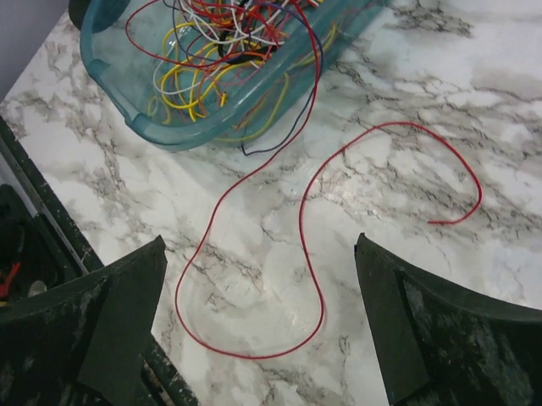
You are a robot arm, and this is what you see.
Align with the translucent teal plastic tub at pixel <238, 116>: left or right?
Left.
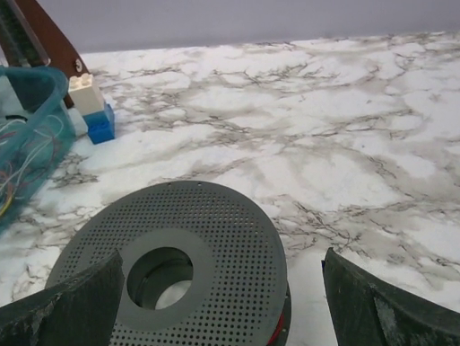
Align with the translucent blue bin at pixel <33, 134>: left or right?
Left.
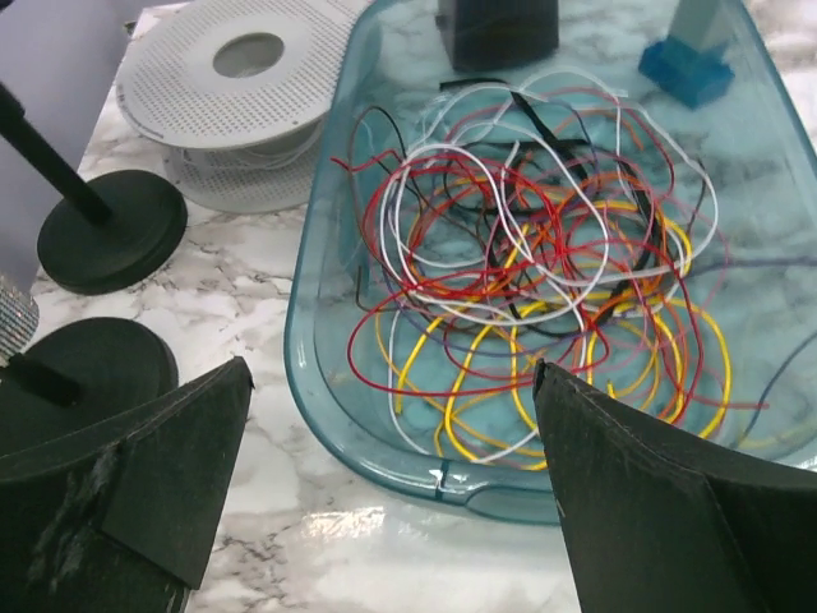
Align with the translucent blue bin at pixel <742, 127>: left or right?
Right.
